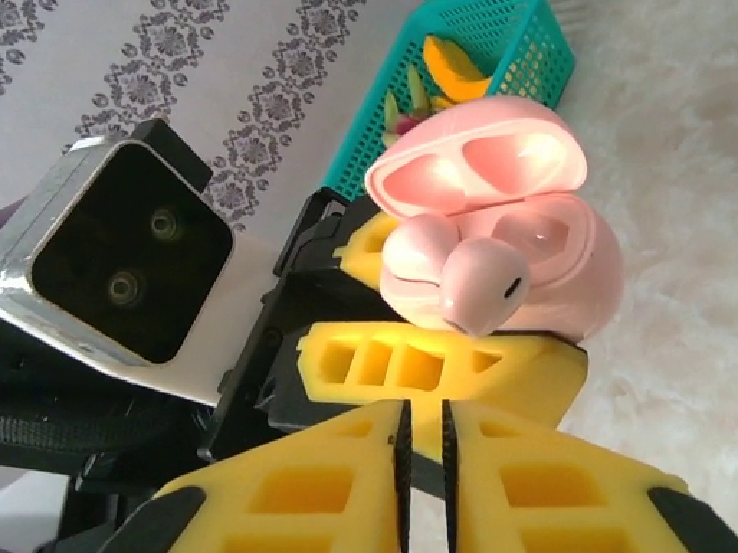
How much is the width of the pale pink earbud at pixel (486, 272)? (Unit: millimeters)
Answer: 14mm
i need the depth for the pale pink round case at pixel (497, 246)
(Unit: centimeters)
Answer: 9.2cm
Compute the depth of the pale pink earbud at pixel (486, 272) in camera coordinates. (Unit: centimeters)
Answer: 9.0cm
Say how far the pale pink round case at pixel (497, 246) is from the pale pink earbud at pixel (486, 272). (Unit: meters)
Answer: 0.005m
